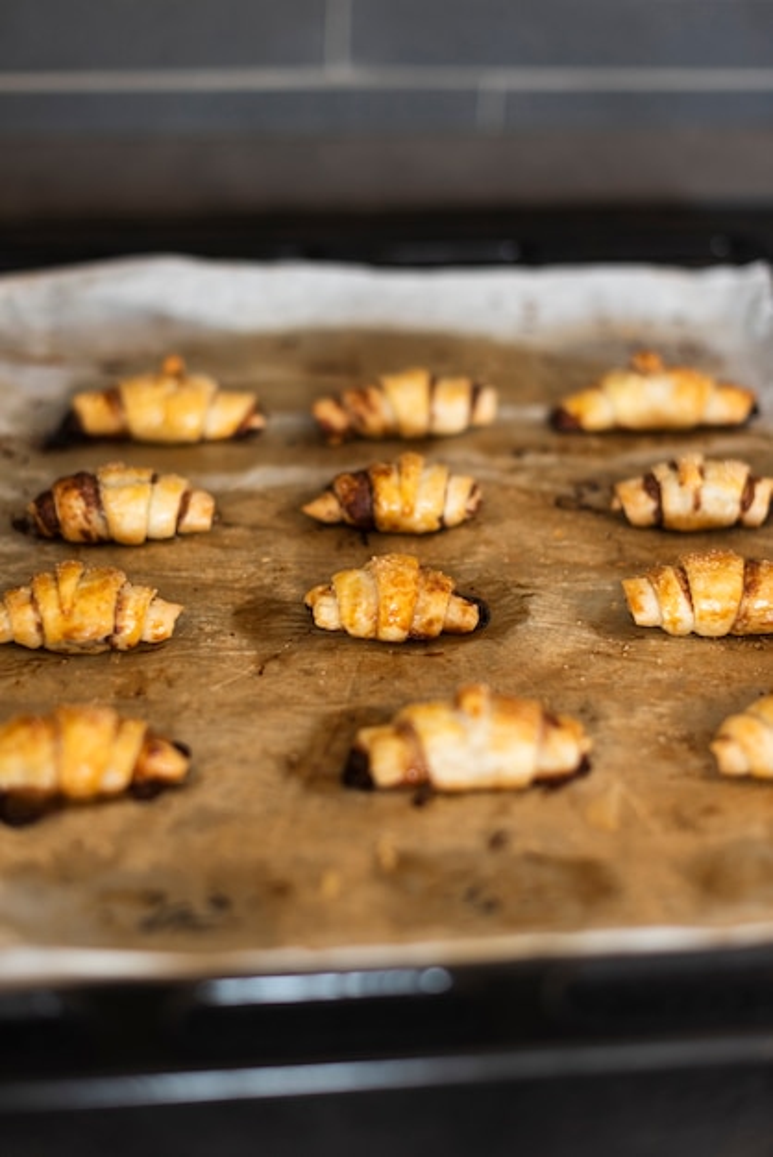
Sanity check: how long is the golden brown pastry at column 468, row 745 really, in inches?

2.9 inches

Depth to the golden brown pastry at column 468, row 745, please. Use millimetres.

539 millimetres

